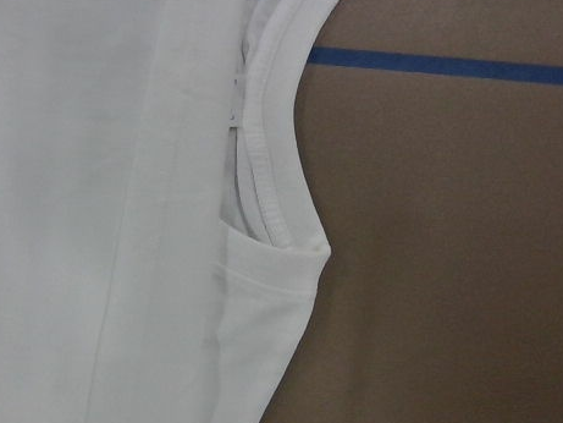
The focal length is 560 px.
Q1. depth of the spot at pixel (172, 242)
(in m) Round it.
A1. 0.30

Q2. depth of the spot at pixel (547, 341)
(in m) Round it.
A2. 0.30

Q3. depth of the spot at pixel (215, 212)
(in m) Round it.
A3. 0.30

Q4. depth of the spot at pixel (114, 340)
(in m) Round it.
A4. 0.29

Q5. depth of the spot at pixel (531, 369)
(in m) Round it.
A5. 0.30

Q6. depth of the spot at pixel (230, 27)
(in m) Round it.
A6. 0.31

